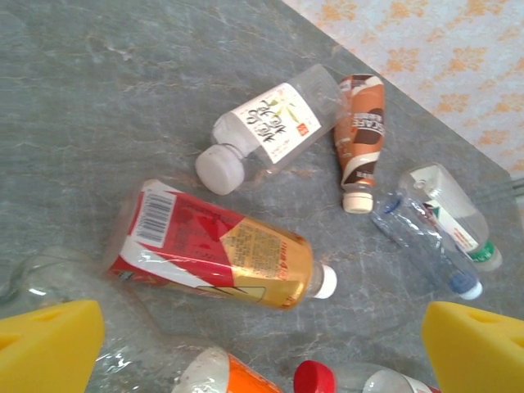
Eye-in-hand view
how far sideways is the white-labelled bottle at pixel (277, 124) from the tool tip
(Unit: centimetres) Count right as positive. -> 1.3
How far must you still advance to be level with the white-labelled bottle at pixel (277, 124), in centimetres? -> 22.1
